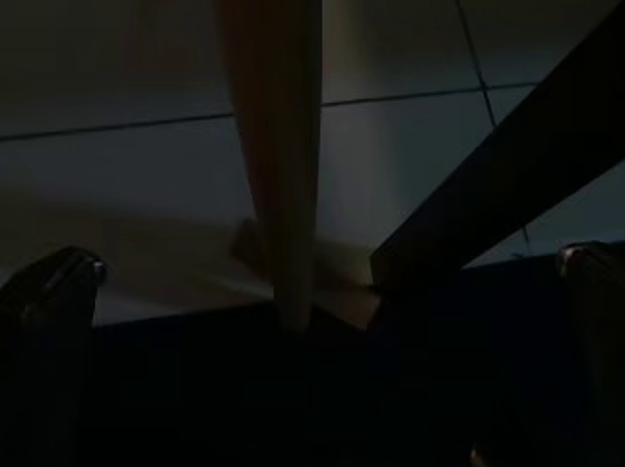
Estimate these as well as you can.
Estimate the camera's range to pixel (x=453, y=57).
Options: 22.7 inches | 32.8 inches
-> 32.8 inches
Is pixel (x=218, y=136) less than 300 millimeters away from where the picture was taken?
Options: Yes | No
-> No
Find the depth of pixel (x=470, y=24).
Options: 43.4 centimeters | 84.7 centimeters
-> 84.7 centimeters
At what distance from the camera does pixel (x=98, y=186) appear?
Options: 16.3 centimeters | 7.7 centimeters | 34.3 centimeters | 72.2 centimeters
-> 72.2 centimeters
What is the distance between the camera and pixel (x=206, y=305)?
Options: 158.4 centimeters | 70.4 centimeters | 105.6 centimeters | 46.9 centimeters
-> 70.4 centimeters
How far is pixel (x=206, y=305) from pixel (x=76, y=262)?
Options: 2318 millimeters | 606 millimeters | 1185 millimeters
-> 606 millimeters
